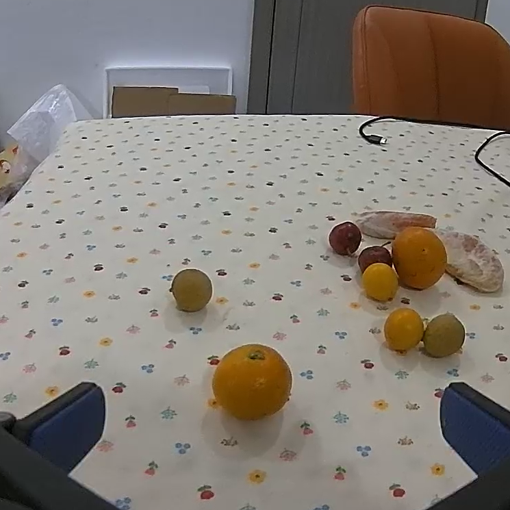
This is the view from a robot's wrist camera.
Which way should a wrist camera swing, left or right, to re-center its view from the small yellow fruit seen at x=404, y=329 to the orange seen at x=252, y=378?
[A] left [B] right
A
Seen from in front of a backlit sign showing this photo, does the orange seen at x=252, y=378 appear to the left or right of the small yellow fruit seen at x=404, y=329?
[A] left [B] right
A
